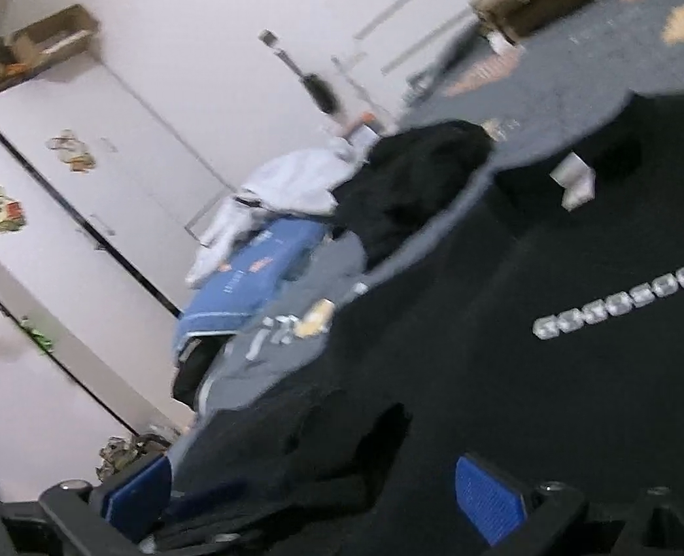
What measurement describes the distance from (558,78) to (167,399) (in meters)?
1.81

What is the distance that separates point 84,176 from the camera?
6.390ft

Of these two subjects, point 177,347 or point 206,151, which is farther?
point 206,151

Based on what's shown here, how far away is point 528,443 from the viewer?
0.775 ft

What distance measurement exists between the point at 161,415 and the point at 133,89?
1673 millimetres

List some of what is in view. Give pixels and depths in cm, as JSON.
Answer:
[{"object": "sweatshirt", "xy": [615, 363], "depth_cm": 23.5}, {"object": "white wardrobe", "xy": [59, 219], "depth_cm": 181.8}]

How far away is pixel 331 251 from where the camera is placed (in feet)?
2.64

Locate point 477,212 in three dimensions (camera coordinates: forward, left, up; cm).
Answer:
(44.4, -12.7, 6.4)

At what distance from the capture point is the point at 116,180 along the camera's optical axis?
2.06m

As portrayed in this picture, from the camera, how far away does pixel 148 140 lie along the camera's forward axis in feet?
7.41

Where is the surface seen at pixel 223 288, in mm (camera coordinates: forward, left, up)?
(1021, 253, -20)

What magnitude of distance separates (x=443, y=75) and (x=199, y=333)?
109.7 cm

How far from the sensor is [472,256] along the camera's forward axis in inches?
16.93

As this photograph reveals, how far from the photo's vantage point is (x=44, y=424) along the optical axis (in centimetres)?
184.8

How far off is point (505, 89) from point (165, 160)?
72.86 inches

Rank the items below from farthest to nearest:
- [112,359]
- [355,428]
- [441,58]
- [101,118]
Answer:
[101,118] → [112,359] → [441,58] → [355,428]

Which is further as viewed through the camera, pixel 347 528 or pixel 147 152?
pixel 147 152

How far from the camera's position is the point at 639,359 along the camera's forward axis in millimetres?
224
